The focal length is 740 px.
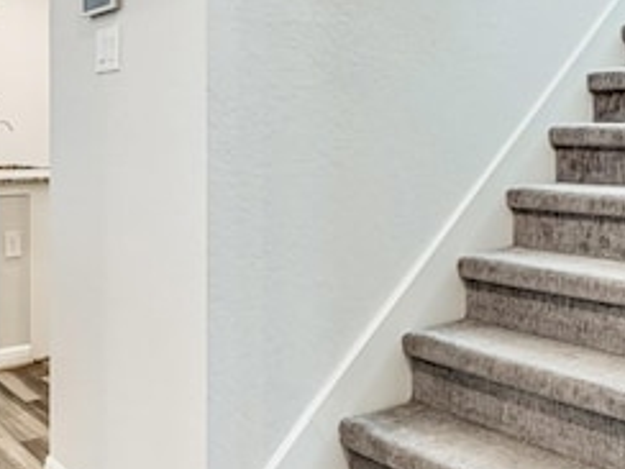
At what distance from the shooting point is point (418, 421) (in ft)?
6.61

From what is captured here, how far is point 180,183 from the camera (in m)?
1.69

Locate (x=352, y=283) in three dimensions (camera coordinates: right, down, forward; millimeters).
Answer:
(81, 116, 1974)

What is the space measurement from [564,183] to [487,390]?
0.85 m

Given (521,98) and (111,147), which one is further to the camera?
(521,98)

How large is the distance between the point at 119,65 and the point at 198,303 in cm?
66

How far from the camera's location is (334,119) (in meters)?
1.86

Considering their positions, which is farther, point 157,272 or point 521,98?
point 521,98

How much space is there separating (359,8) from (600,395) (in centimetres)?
102

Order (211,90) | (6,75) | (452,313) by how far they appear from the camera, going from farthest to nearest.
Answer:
(6,75)
(452,313)
(211,90)

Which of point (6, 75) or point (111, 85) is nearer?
point (111, 85)

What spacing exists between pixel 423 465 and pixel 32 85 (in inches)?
233

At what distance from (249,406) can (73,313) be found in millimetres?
669

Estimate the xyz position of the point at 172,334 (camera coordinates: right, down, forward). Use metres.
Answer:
(-0.34, 0.23, 1.77)

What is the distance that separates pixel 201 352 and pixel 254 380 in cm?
16

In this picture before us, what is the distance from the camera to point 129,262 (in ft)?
6.20

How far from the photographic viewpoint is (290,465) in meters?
1.87

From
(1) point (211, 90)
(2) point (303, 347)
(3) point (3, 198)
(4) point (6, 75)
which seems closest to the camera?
(1) point (211, 90)

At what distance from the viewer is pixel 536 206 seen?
236cm

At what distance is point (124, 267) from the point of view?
1911mm

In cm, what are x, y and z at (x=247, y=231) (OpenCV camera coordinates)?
(-16, -1, 171)

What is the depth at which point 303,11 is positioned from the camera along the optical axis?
1757mm

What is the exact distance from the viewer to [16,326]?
3.38 m
